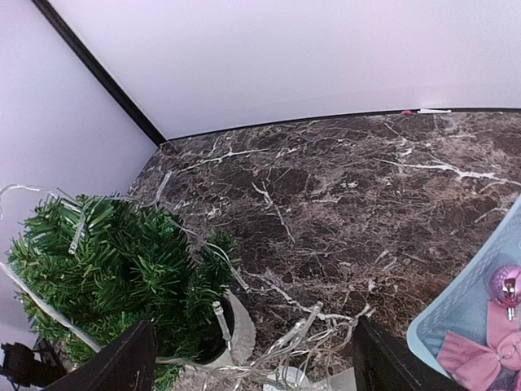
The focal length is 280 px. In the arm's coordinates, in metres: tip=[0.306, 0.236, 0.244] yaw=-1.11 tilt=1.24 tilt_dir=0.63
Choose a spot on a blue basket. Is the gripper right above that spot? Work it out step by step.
Blue basket: pixel (458, 311)
Spot straight below the gripper: (349, 378)
Gap right in the picture ≈ 0.133 m
Gap up in the picture ≈ 0.039 m
Picture right, in the arm's axes = (cos(yaw), sin(yaw)) = (cos(-1.11), sin(-1.11)) = (0.445, -0.896)
Picture up, in the arm's axes = (-sin(yaw), cos(yaw)) = (0.896, 0.445)
Move = gap right × picture right + gap up × picture up = 0.133 × (0.445, -0.896) + 0.039 × (0.896, 0.445) = (0.094, -0.102) m
Goal = tip + move = (0.306, 0.236) + (0.094, -0.102) = (0.400, 0.134) m
Distance to move = √(0.094² + (-0.102)²) = 0.139 m
Lined up (within 0.02 m)? 0.139 ≥ 0.02, so no
